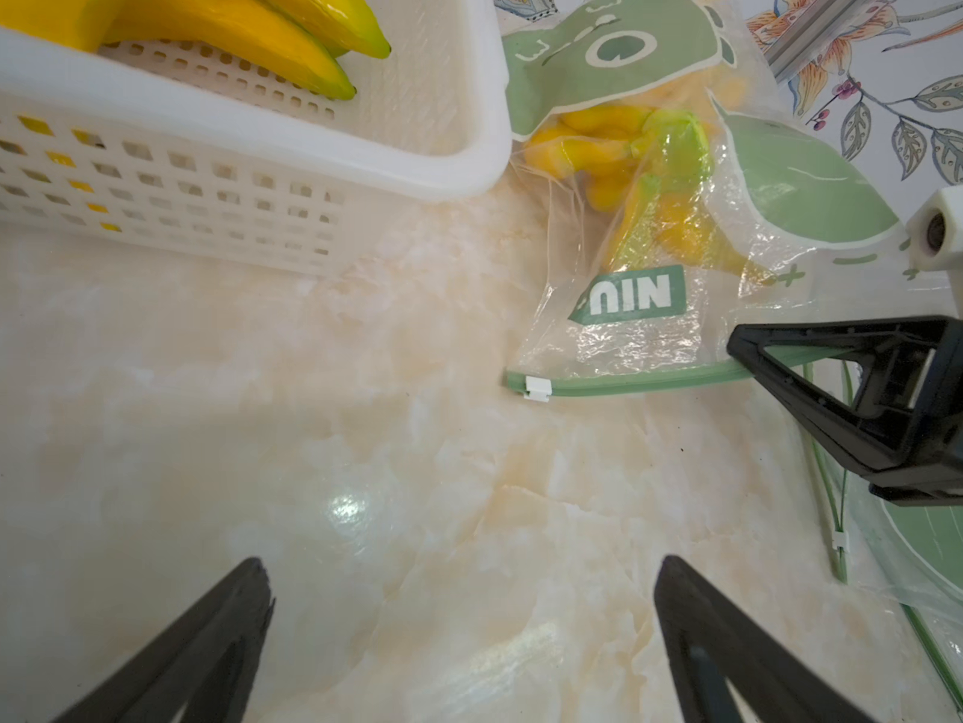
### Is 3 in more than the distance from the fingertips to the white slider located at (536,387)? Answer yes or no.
No

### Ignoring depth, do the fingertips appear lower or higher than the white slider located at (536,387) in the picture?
Lower

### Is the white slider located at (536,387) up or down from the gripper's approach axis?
Down

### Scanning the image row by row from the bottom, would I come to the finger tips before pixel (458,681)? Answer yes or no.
No

